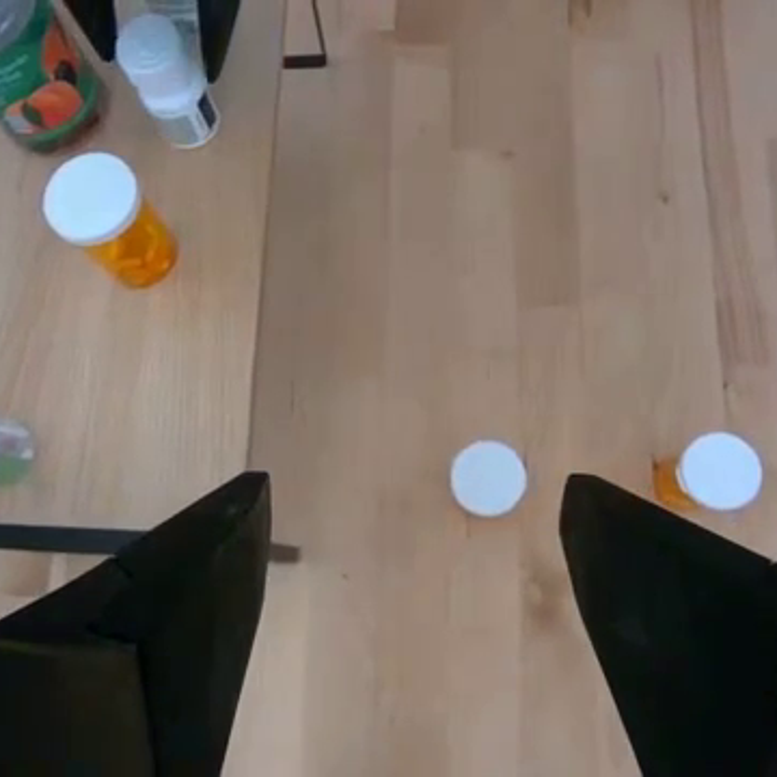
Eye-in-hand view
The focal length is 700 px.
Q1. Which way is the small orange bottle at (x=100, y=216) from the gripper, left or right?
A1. Left.

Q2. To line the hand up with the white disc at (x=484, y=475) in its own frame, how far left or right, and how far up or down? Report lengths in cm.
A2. Right 7.0 cm, down 13.2 cm.

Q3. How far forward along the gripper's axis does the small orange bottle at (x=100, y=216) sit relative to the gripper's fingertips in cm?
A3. About 23.6 cm.

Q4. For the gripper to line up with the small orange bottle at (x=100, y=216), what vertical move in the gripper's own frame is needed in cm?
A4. Up 2.3 cm.

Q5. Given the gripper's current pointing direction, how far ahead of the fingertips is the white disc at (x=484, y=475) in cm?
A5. About 28.1 cm.

